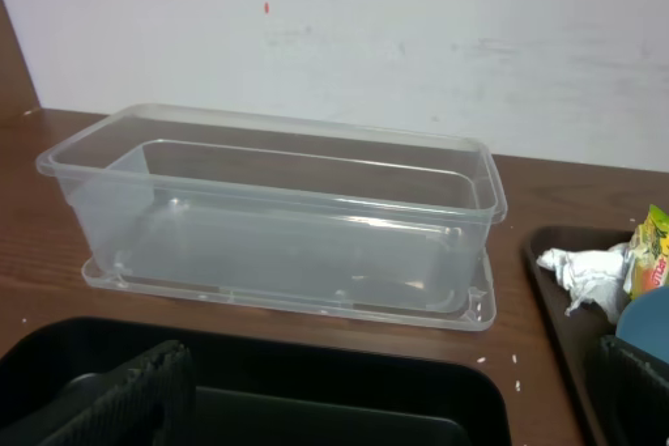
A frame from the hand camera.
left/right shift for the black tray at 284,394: left by 6 cm
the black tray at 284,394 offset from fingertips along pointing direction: 11 cm
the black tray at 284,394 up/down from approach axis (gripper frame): down by 14 cm
